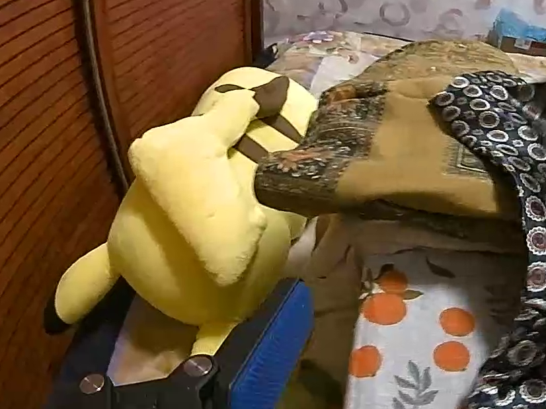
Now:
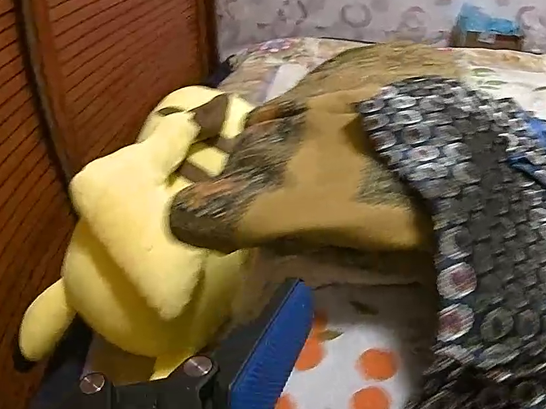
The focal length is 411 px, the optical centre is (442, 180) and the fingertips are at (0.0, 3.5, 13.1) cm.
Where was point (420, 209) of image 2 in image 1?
[502, 182]
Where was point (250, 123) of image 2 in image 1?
[327, 102]
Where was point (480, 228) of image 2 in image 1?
out of view
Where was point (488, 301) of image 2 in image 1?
out of view
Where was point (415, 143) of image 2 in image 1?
[490, 127]
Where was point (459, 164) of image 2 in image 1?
[529, 144]
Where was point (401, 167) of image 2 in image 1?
[481, 145]
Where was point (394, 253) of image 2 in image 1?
[478, 220]
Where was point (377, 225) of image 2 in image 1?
[466, 194]
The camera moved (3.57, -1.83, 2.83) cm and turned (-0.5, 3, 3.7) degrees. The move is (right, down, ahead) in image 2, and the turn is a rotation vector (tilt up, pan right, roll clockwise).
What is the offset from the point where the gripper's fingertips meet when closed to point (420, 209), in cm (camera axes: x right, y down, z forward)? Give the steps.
In image 1: (502, 182)
Lens distortion: small
Without the rotation = (502, 182) rotated by (0.5, -3, -3.7) degrees = (480, 175)
Parallax in x = 480 - 420 = 60 px
Pixels from centre = 480 - 442 = 38 px
Depth = (focal length × move right - pixels from centre × move ahead) / parallax = (411 × 3.57 - 38 × 2.83) / 60 = (1467.27 - 107.54) / 60 = 1359.73 / 60 = 22.7 cm
Right of the camera = (x - centre x) × depth / focal length = (420 - 442) × 22.7 / 411 = -1.2 cm
Down from the camera = (y - centre y) × depth / focal length = (209 - 180) × 22.7 / 411 = 1.6 cm
Offset = (right, down, depth) - fingertips = (-1.2, 1.6, 22.7) - (0.0, 3.5, 13.1) = (-1.2, -1.9, 9.6) cm
Between the fingers? no
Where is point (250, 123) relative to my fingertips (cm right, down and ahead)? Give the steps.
In image 1: (327, 102)
Lens distortion: too large to triangulate
Estimated depth ≈ 30.4 cm
Right of the camera ≈ -15.5 cm
Down from the camera ≈ -4.6 cm
Offset = (right, down, depth) - fingertips = (-15.5, -4.6, 30.4) - (0.0, 3.5, 13.1) = (-15.5, -8.1, 17.3) cm
Between the fingers? no
